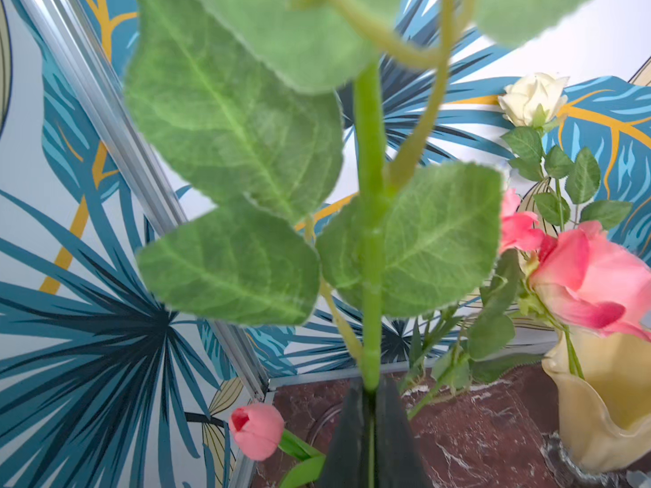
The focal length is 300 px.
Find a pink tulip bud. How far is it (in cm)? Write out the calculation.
Pixel: (257, 424)
Edge pixels: (246, 406), (271, 454)
Size in pixels = √((271 - 246)² + (454 - 406)²) = 54 px
Actual size ≈ 4.3 cm
Distance from the camera = focal length × actual size / size in pixels = 300 × 4.3 / 54 = 23.9 cm
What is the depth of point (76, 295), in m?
0.318
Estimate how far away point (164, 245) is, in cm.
6.3
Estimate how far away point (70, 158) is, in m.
0.332
